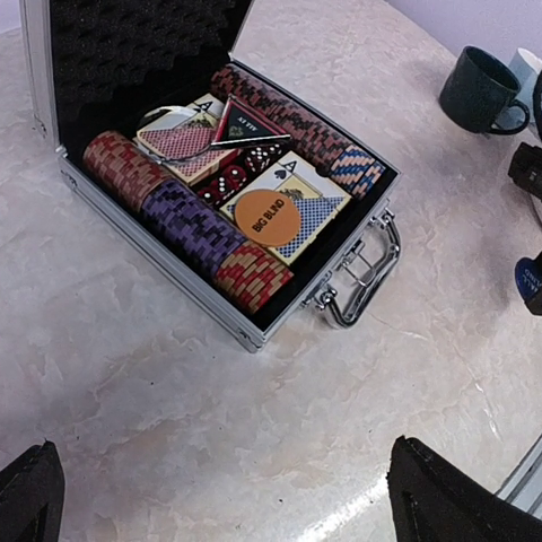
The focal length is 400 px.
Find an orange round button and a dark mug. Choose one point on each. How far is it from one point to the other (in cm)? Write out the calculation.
Orange round button: pixel (267, 215), depth ≈ 28.0 cm
Dark mug: pixel (482, 87), depth ≈ 36.5 cm
Difference in the image plane ≈ 33.0 cm
Depth difference = 36.5 − 28.0 = 8.5 cm
Straight-line distance = √(difference in the image plane² + depth difference²) = √(33.0² + 8.5²) = 34.1 cm
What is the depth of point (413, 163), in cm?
37.5
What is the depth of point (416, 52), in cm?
50.4
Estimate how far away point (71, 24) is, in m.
0.19
